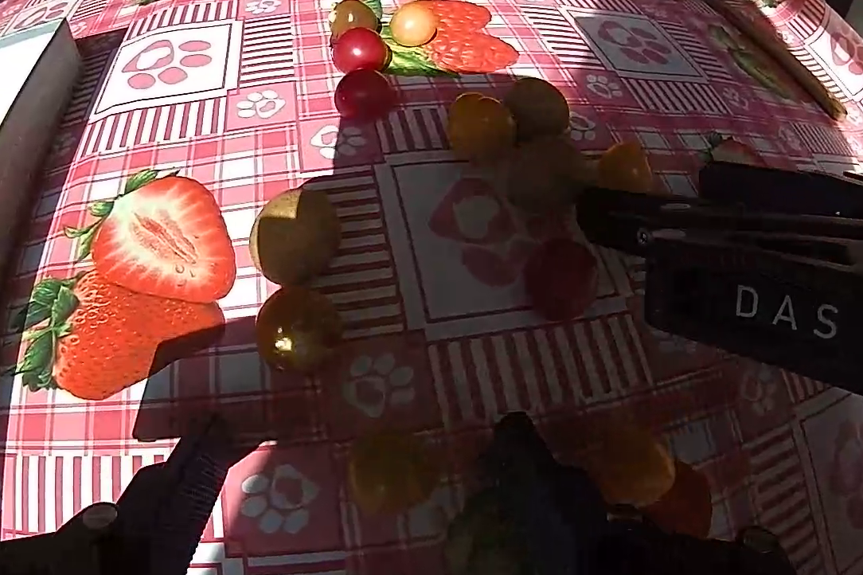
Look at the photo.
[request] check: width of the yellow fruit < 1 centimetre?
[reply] Nope.
